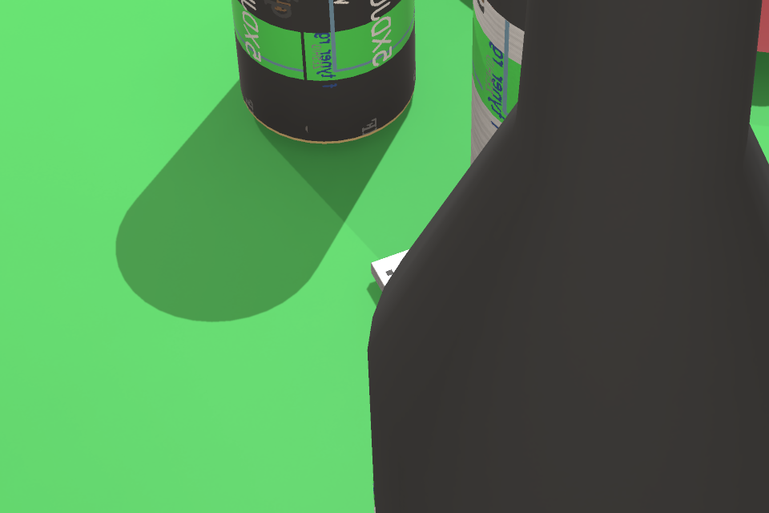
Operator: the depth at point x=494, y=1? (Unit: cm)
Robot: 47.6
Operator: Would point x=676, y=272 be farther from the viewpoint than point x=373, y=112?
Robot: no
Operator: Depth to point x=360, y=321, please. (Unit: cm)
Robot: 56.6
